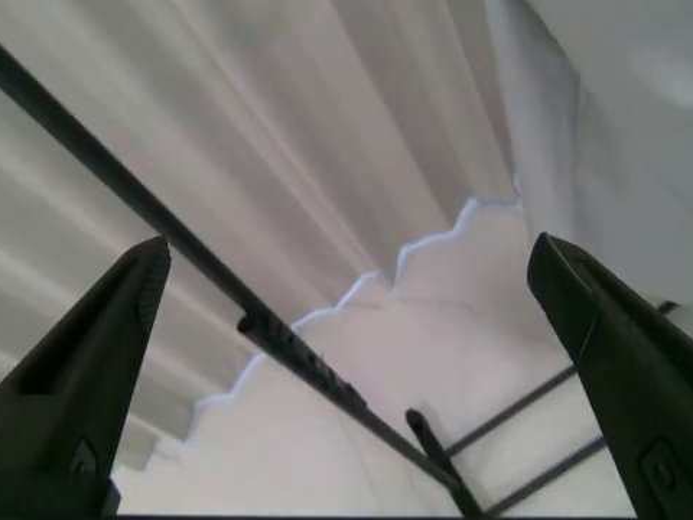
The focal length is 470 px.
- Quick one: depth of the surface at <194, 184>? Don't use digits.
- one hundred one centimetres
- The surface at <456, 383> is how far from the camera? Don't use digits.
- one hundred twelve centimetres
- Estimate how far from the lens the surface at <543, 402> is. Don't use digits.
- one hundred two centimetres
